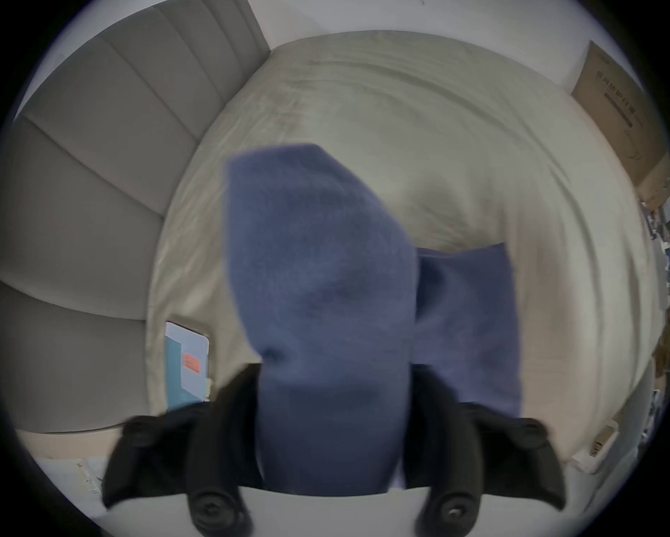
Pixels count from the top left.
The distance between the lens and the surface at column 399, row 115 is 7.9 in.
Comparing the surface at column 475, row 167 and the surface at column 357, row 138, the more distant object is the surface at column 357, row 138.
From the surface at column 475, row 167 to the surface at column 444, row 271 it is 4.8 in.
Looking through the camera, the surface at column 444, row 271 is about 7.7 in away.
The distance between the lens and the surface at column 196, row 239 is 8.2 in.
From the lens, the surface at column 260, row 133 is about 9.4 in away.
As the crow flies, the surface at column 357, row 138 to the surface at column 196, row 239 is 8.9 in.
